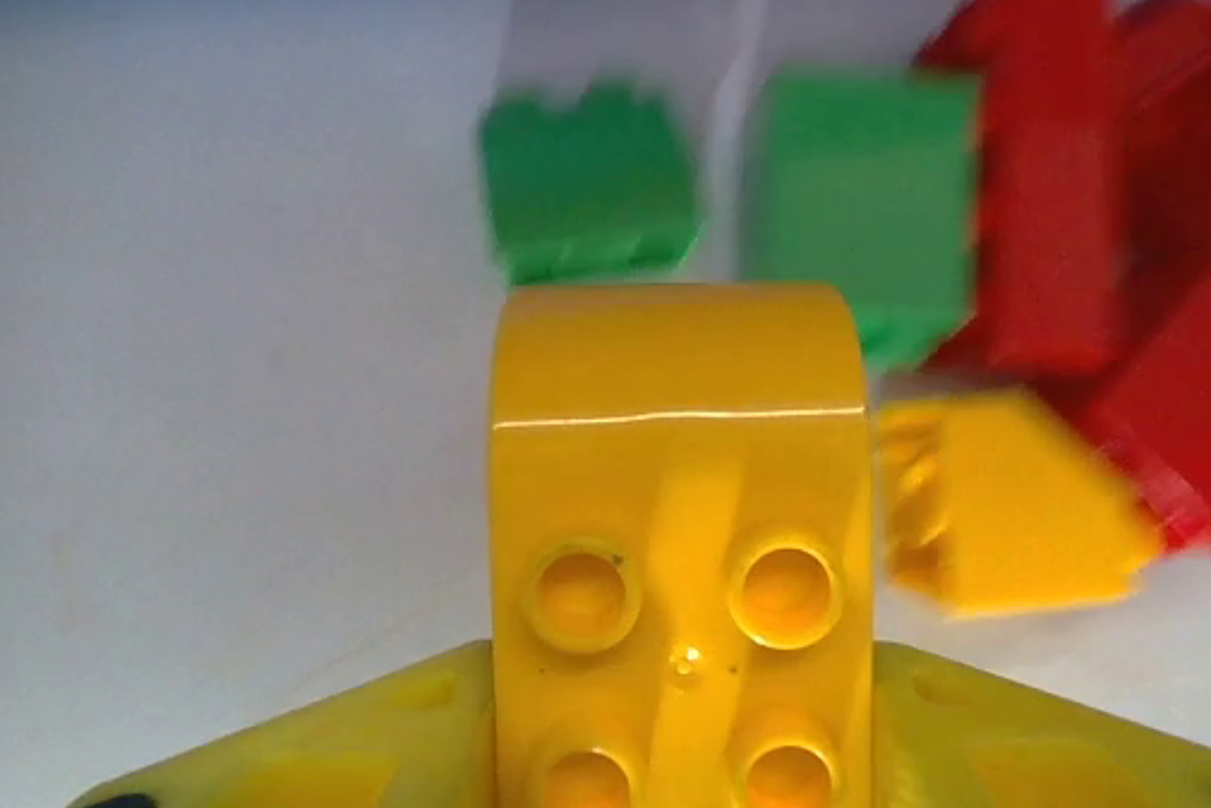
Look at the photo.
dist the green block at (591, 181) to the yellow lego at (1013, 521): 8.1 cm.
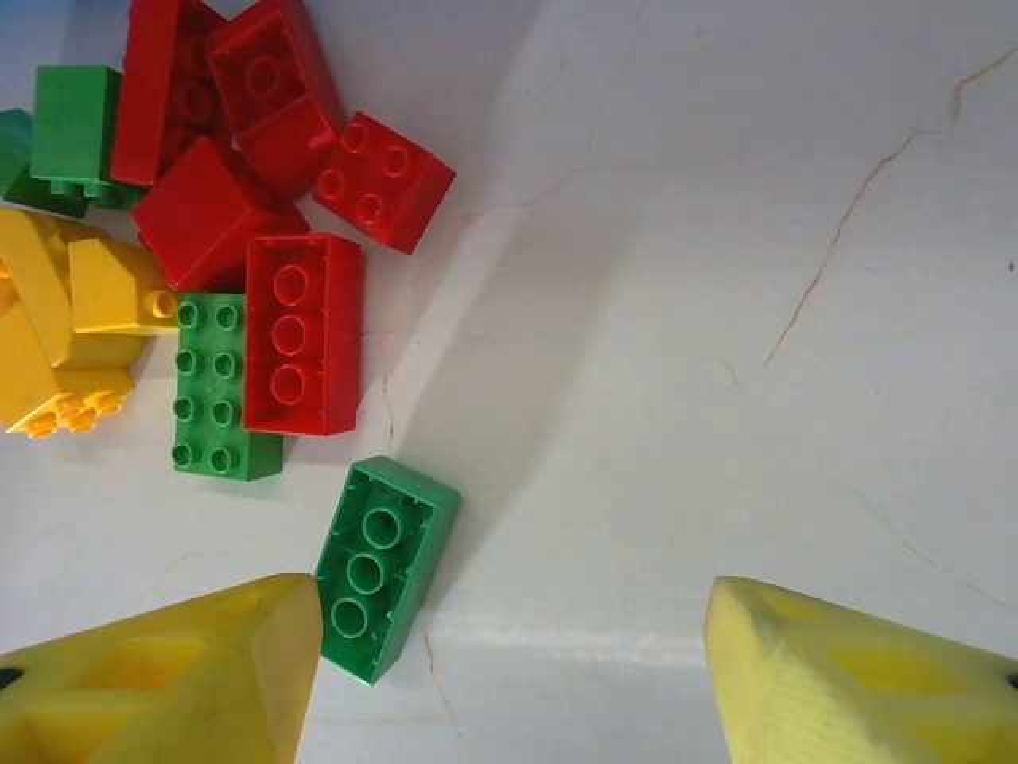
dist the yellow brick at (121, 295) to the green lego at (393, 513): 11.8 cm.
